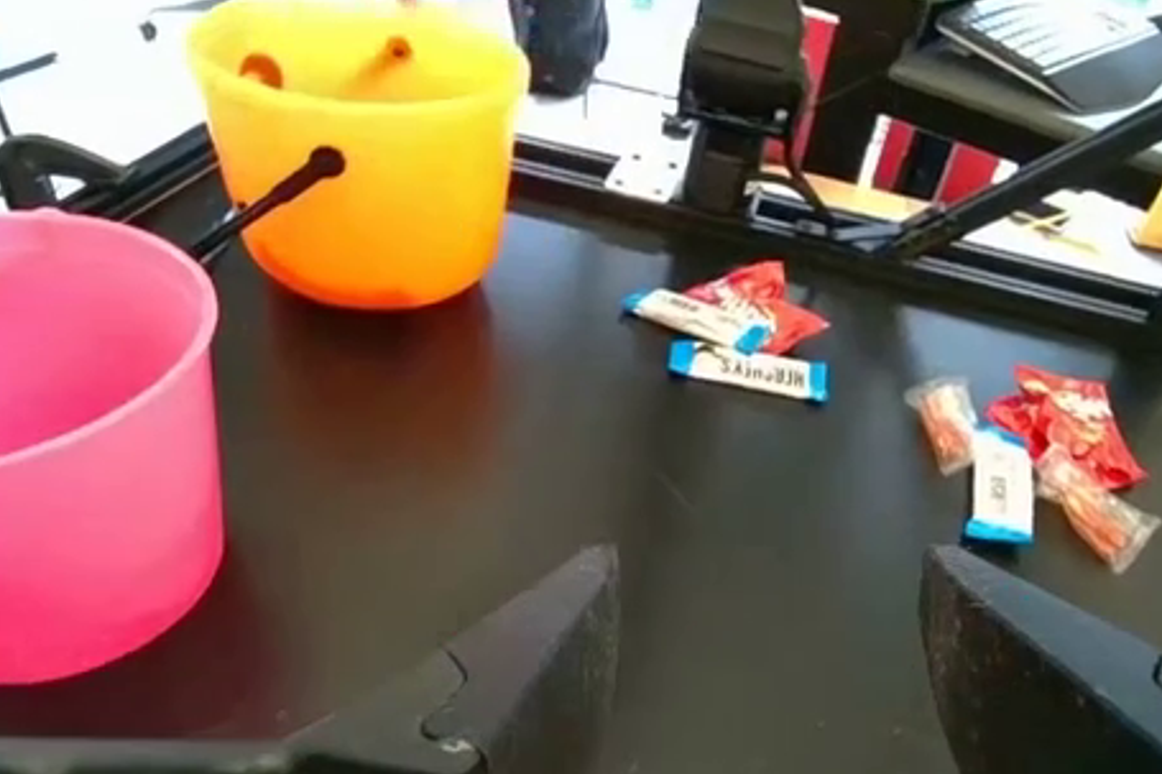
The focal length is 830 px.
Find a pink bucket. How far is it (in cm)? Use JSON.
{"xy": [34, 517], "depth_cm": 23.6}
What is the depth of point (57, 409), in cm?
34.1
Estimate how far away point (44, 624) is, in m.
0.272
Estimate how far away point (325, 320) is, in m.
0.478
